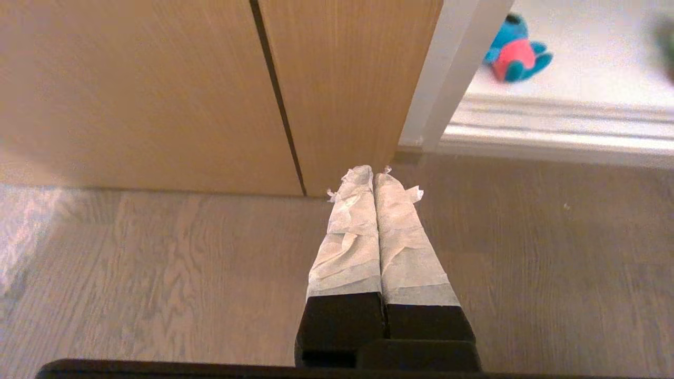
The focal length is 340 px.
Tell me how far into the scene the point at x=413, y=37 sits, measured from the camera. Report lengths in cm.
Approx. 32 centimetres

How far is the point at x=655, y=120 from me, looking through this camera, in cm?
Approx. 75 centimetres

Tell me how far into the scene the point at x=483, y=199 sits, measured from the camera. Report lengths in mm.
Approx. 760 millimetres

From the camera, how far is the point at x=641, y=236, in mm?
Approx. 731 millimetres

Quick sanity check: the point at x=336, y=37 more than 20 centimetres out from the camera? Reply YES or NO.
YES

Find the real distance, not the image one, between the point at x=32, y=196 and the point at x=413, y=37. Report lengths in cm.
Approx. 89 centimetres

